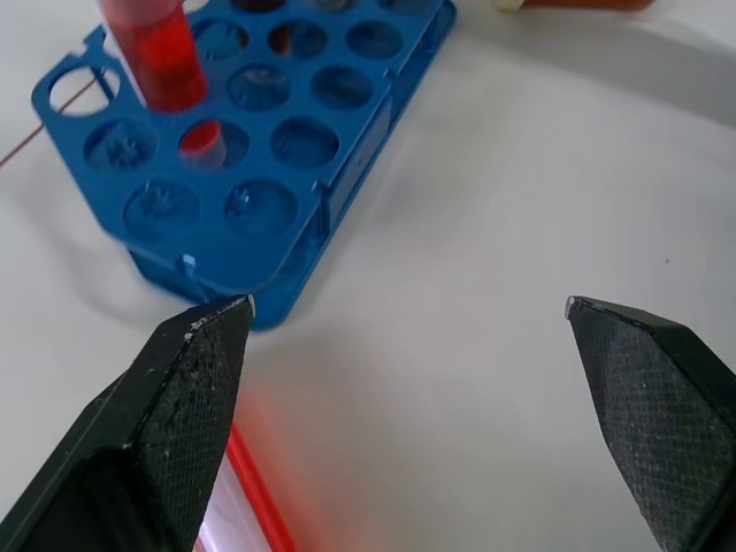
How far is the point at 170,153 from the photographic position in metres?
0.174

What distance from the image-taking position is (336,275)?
20.7cm

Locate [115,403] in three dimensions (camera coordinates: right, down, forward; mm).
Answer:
(-34, 17, 60)

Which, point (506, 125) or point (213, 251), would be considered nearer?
point (213, 251)

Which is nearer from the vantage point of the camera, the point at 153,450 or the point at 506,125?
the point at 153,450

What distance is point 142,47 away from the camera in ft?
0.511

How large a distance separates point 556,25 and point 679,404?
0.294 m

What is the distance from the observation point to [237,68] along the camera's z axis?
0.194 metres

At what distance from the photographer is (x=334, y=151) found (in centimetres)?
19.2

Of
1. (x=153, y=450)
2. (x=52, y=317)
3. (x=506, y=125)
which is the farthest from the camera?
(x=506, y=125)

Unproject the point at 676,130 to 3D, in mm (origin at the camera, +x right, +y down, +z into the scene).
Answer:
(177, -85, 256)

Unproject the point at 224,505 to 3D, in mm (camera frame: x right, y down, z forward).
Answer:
(-46, 73, 144)

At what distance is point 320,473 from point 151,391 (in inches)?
4.93

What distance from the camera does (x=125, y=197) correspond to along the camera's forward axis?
166 mm

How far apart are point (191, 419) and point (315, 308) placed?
131mm

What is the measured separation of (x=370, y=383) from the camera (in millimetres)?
186

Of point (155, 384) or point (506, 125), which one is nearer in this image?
point (155, 384)

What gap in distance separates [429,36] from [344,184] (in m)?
0.122

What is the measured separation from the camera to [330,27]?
208 mm

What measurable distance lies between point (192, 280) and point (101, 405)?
105 millimetres

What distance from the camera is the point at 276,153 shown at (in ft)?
0.602

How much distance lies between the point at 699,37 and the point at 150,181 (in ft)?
1.129

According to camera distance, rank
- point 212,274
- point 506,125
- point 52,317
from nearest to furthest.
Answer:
point 212,274, point 52,317, point 506,125
